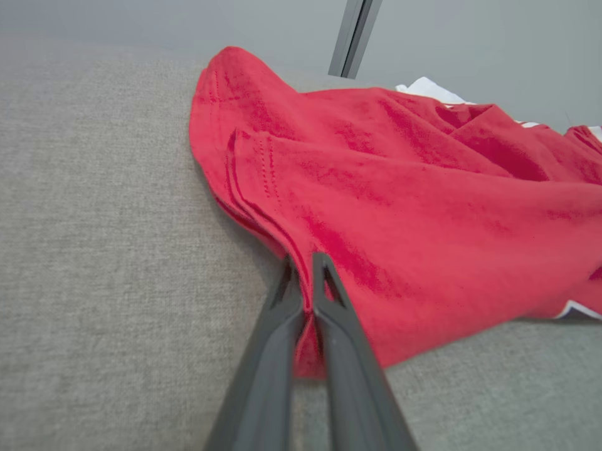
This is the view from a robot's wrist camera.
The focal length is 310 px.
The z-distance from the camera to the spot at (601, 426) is 110 mm.
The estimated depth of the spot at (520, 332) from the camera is 128 mm.
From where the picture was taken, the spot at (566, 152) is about 210 mm away.
